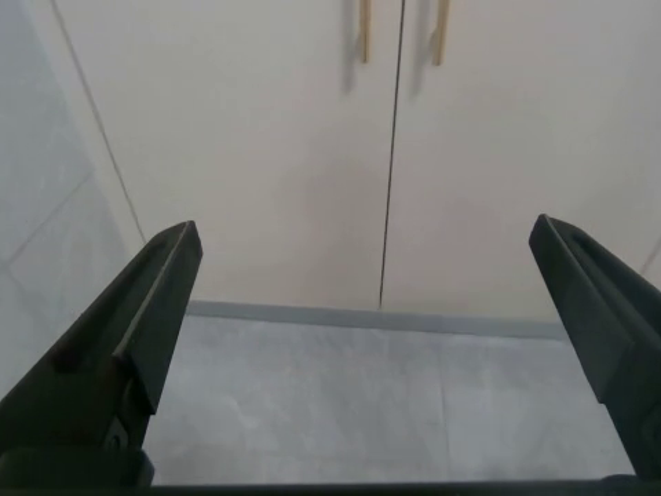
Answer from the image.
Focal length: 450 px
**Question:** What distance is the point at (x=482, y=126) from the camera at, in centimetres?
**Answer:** 54.2 cm

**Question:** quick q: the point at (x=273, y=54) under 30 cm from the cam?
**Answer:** nope

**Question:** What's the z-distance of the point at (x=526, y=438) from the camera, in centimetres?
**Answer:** 73.2 cm

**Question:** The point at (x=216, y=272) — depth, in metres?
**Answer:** 0.760 m

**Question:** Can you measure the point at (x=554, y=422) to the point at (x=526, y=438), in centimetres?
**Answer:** 6.2 cm

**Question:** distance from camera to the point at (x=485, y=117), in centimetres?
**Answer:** 53.5 cm

